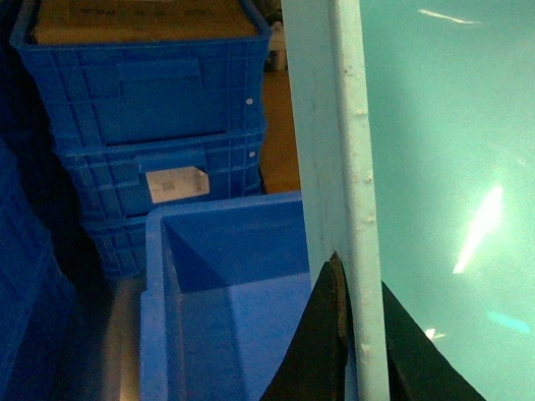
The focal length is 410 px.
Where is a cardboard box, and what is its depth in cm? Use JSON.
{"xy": [80, 10], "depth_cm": 57.2}
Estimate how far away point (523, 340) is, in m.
0.173
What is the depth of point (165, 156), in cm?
62.6
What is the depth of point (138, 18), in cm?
58.1
